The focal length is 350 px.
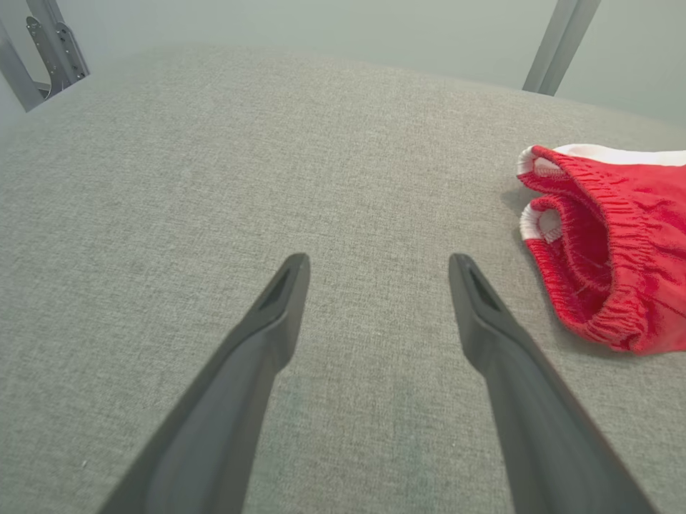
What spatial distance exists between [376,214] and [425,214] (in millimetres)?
31

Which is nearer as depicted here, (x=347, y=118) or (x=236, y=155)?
(x=236, y=155)

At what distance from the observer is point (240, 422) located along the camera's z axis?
6.6 cm

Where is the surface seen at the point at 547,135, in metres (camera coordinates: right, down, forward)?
(0.177, -0.105, 0.280)

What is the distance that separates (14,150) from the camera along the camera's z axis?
25.8 centimetres

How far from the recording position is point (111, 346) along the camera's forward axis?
0.17 meters

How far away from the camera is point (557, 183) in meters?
0.19

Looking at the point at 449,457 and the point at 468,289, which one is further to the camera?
the point at 449,457

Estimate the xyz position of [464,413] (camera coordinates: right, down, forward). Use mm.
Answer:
(53, 68, 149)

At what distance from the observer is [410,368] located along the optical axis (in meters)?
0.16

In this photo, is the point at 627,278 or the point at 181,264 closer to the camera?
the point at 627,278

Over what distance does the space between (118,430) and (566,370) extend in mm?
197

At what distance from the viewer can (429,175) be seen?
0.778ft

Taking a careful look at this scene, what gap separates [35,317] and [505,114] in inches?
14.25

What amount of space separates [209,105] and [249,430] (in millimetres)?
289

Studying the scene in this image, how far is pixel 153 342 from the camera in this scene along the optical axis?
6.54 inches

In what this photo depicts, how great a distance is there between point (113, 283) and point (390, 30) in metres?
0.64

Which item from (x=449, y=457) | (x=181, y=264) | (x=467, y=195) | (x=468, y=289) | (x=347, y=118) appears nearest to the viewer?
(x=468, y=289)

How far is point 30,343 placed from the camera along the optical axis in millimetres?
165

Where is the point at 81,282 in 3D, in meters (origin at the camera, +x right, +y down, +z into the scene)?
(-0.132, 0.013, 0.184)

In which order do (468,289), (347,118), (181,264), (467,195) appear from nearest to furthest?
1. (468,289)
2. (181,264)
3. (467,195)
4. (347,118)

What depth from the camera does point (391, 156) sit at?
0.25m

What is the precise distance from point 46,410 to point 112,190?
0.431 feet
